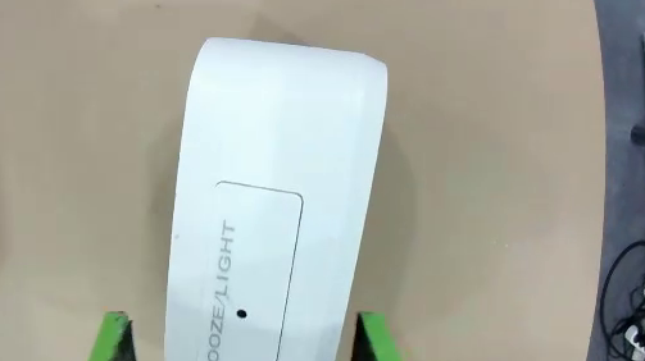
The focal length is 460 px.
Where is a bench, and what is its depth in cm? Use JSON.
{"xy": [26, 142], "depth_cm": 17.7}
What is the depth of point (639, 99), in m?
0.78
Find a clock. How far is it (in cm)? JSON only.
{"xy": [280, 168], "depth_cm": 10.7}
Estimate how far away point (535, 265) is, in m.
0.19
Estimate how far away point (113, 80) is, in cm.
17.2
